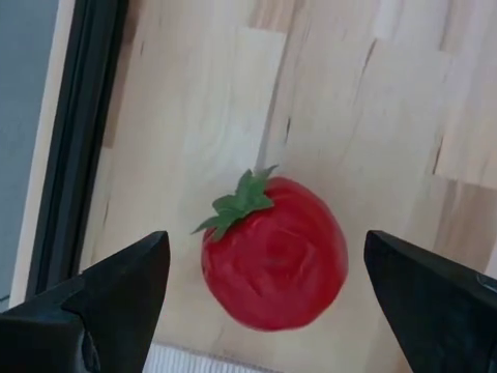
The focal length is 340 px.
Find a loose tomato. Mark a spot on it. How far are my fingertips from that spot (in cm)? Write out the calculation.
Where the fingertips would meet: pixel (267, 248), depth ≈ 11.0 cm
Loose tomato: pixel (274, 254), depth ≈ 13.0 cm
Forward = object depth − fingertip depth = 13.0 − 11.0 = 2.0 cm
Right of the fingertips ≈ 0.5 cm
Down from the fingertips ≈ 0.6 cm
Distance = √(forward² + right² + down²) = √(2.0² + 0.5² + 0.6²) = 2.1 cm
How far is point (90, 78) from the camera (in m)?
0.191
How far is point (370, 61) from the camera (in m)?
0.178
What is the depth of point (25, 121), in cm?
118.7
